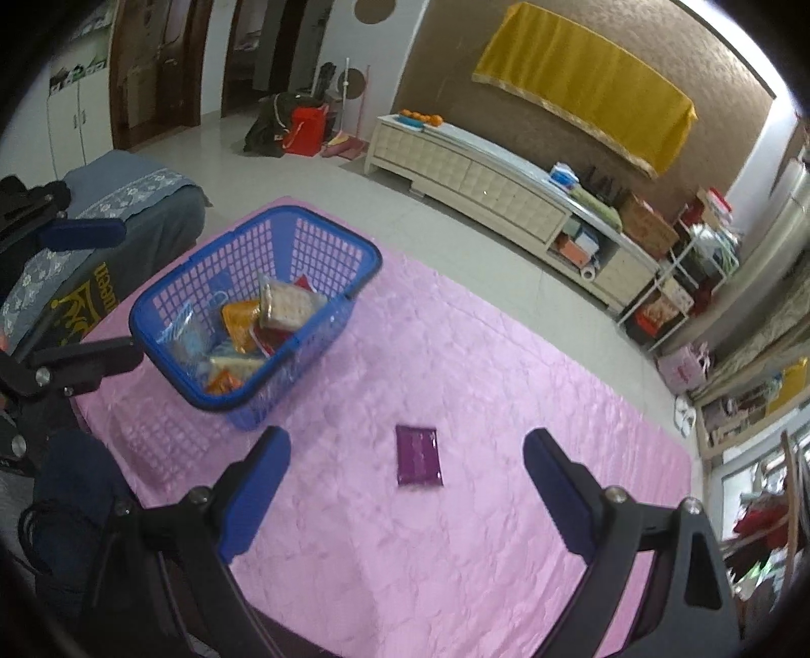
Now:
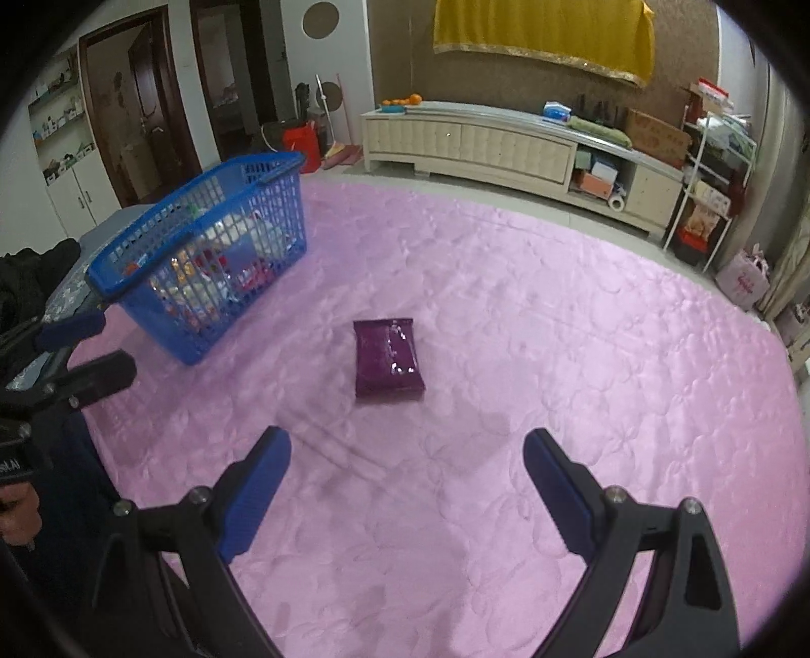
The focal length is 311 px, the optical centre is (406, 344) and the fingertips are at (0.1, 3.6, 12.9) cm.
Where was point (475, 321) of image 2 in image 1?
[476, 433]
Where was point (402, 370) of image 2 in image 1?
[430, 469]
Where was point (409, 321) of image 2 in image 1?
[435, 431]
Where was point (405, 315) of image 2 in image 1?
[431, 422]
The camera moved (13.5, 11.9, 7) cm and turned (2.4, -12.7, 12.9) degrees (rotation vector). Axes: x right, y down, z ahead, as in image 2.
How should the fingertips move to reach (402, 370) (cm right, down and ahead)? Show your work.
In image 1: (430, 469)
Lens distortion: small
Corrected for the turn = (430, 469) rotated by (-2.4, 12.7, -12.9) degrees = (534, 474)
Shift in x = 534 - 402 = 132 px
Pixels from centre = 534 - 406 = 128 px
Depth = (focal length × move right - pixels from centre × move ahead) / shift = (311 × 13.5 - 128 × 7) / 132 = (4198.5 - 896) / 132 = 3302.5 / 132 = 25.0 cm
Right of the camera = (x - centre x) × depth / focal length = (402 - 406) × 25.0 / 311 = -0.3 cm
Down from the camera = (y - centre y) × depth / focal length = (370 - 344) × 25.0 / 311 = 2.1 cm
Offset = (right, down, depth) - fingertips = (-0.3, 2.1, 25.0) - (0.1, 3.6, 12.9) = (-0.4, -1.5, 12.1) cm
Is that point where the fingertips would close? no
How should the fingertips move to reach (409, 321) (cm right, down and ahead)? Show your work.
In image 1: (435, 431)
Lens distortion: small
Corrected for the turn = (435, 431) rotated by (-2.4, 12.7, -12.9) degrees = (529, 433)
Shift in x = 529 - 409 = 120 px
Pixels from centre = 529 - 406 = 123 px
Depth = (focal length × move right - pixels from centre × move ahead) / shift = (311 × 13.5 - 123 × 7) / 120 = (4198.5 - 861) / 120 = 3337.5 / 120 = 27.8 cm
Right of the camera = (x - centre x) × depth / focal length = (409 - 406) × 27.8 / 311 = 0.3 cm
Down from the camera = (y - centre y) × depth / focal length = (321 - 344) × 27.8 / 311 = -2.1 cm
Offset = (right, down, depth) - fingertips = (0.3, -2.1, 27.8) - (0.1, 3.6, 12.9) = (0.2, -5.7, 14.9) cm
Is that point where the fingertips would close? no
